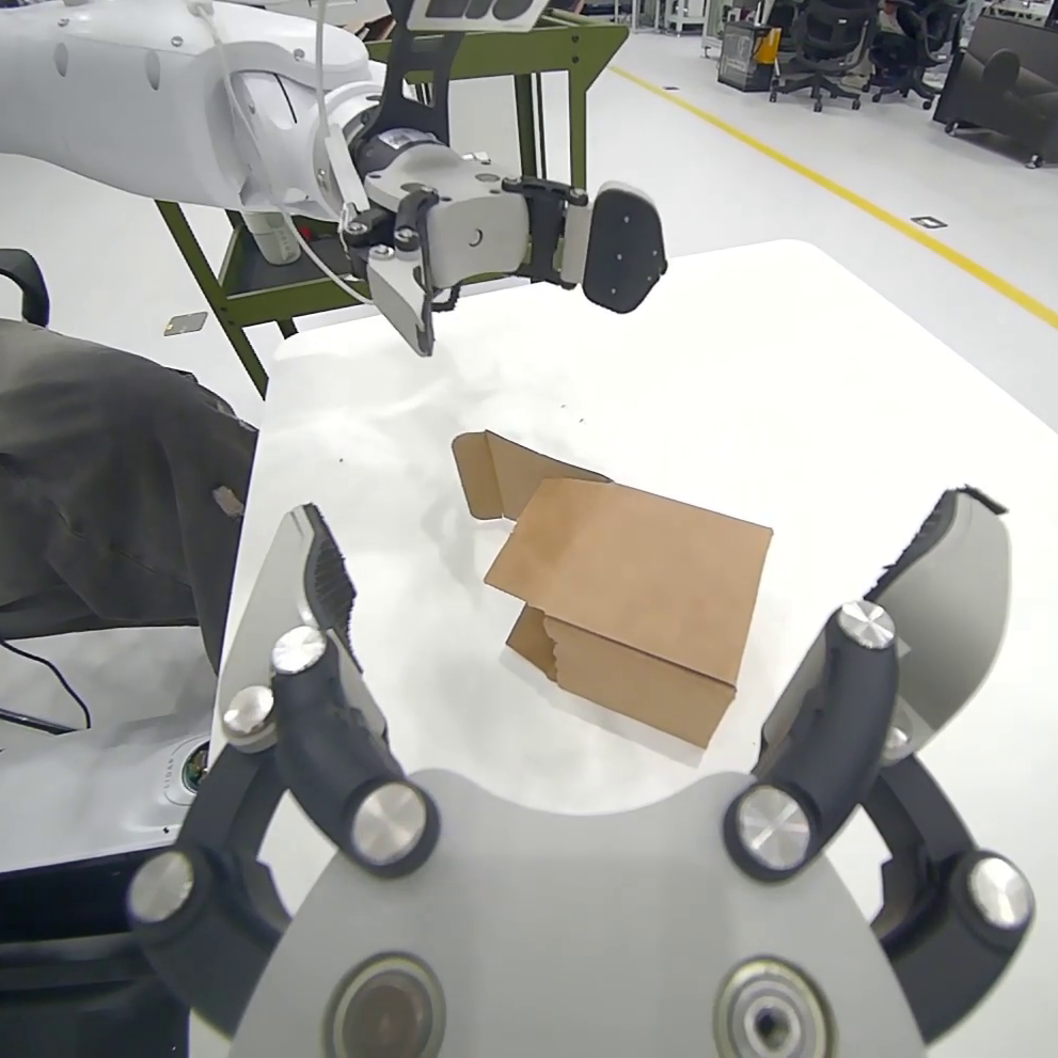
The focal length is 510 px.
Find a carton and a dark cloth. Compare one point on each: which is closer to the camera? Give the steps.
Carton: at (641, 569), depth ~ 22.9 cm
Dark cloth: at (67, 486), depth ~ 42.7 cm
Depths: 22.9 < 42.7
Closer to the camera: carton
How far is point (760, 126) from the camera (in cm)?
316.1
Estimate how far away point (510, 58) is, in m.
0.714
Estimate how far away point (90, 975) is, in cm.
39.6
